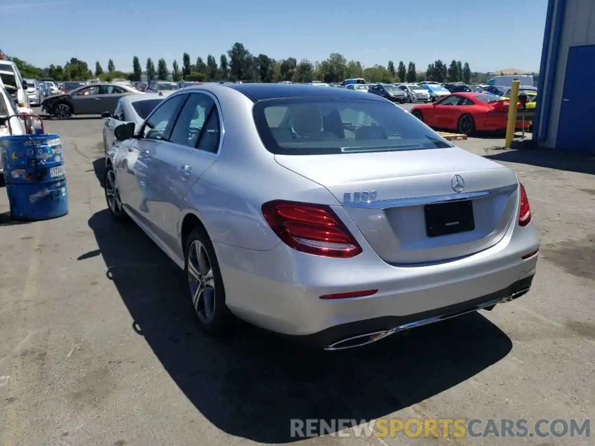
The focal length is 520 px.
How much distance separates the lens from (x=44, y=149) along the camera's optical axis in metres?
6.37

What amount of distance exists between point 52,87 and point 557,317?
44.9 m

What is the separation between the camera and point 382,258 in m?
2.64

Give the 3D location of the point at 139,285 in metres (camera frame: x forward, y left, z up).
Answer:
(4.48, 1.36, -0.54)

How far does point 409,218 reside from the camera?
2704 mm

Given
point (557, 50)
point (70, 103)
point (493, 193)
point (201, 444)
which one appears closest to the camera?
point (201, 444)

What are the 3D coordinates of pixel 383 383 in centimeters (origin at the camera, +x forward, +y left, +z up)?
(300, -50, -93)

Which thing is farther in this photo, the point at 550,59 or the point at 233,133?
the point at 550,59

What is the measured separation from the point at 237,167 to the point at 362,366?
56.4 inches

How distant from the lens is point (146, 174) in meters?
4.54

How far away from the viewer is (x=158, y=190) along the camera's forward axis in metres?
4.20

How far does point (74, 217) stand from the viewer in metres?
6.79

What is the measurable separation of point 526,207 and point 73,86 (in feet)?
121

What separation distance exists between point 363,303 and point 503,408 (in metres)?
0.99

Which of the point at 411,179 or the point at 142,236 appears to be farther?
the point at 142,236

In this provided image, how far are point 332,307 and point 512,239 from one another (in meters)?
1.25

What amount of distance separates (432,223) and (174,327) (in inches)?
78.6

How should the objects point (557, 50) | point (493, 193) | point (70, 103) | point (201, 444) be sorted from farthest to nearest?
point (70, 103) → point (557, 50) → point (493, 193) → point (201, 444)

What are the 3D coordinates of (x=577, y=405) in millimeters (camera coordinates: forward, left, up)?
(2782, -1504, -983)

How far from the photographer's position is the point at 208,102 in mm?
3887

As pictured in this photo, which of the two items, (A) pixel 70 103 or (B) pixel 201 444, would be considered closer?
(B) pixel 201 444

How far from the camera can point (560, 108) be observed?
13021mm

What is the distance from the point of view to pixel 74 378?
306 cm
